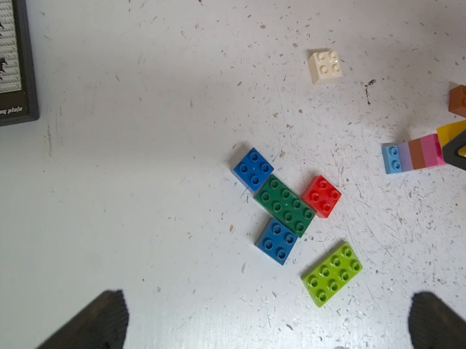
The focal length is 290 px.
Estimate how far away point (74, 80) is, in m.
0.30
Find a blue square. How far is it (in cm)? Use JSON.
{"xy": [253, 169], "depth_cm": 30.5}
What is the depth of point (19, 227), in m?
0.27
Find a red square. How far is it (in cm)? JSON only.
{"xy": [320, 196], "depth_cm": 31.7}
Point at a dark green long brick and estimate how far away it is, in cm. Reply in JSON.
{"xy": [282, 203], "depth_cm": 31.3}
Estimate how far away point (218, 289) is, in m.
0.29
